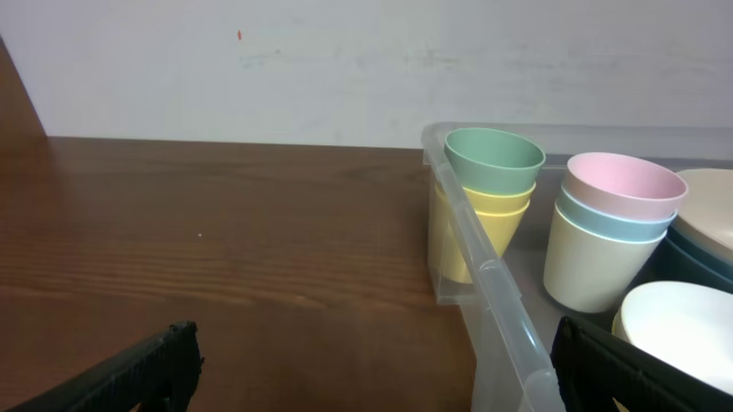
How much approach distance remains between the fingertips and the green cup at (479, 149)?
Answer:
roughly 233 mm
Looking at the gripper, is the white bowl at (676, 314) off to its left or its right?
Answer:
right
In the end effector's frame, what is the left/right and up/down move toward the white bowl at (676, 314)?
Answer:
203 mm right / 98 mm down
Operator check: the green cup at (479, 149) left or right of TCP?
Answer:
right
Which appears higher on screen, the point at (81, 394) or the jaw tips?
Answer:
the jaw tips
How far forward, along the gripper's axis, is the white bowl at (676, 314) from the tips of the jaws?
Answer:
roughly 116 mm
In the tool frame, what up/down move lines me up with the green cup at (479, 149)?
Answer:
23 mm down
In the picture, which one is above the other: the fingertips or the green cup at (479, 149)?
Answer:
the green cup at (479, 149)
